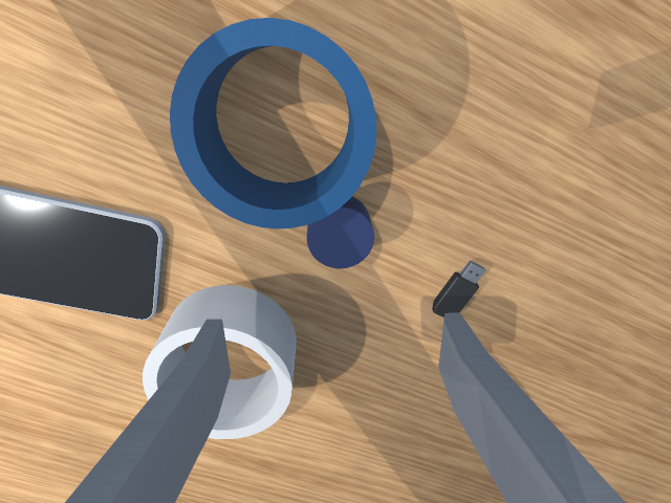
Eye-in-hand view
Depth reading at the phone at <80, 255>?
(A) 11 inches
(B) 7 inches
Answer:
(A)
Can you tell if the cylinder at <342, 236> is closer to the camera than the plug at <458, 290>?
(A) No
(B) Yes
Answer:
(B)
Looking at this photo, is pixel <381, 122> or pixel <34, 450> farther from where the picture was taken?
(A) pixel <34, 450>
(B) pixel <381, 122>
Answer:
(A)
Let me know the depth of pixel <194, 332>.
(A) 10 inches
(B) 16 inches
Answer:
(A)
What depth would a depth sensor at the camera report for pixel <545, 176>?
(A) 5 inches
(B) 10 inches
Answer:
(B)
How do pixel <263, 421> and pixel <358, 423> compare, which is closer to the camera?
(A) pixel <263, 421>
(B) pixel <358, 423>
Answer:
(A)
